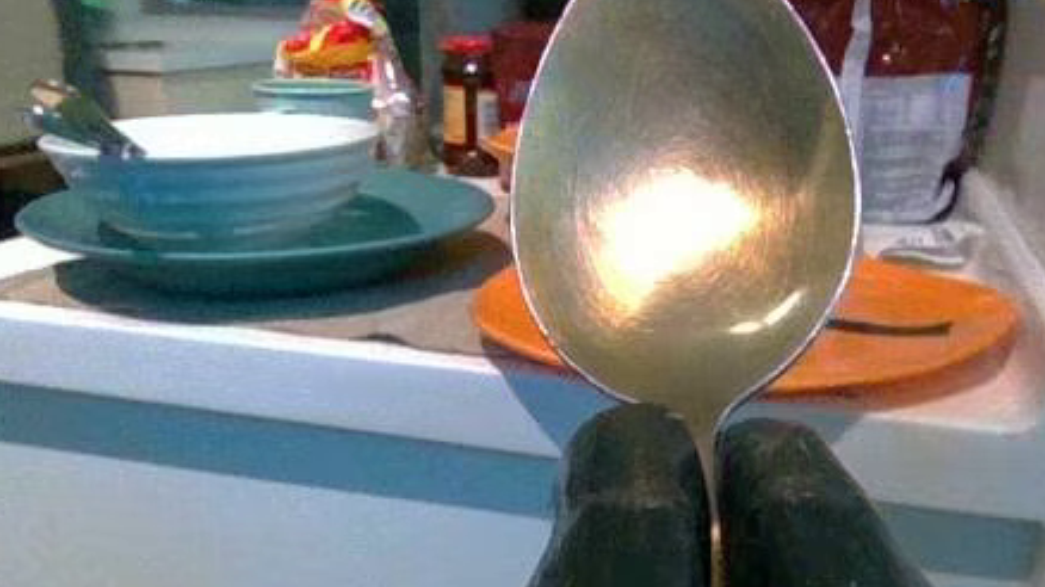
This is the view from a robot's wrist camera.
the metal spoon at pixel (x=688, y=182) width estimate = 5 cm.
the white bowl at pixel (x=220, y=175) depth = 41 cm.
the teal plate or the metal spoon at pixel (x=688, y=182) in front = The metal spoon.
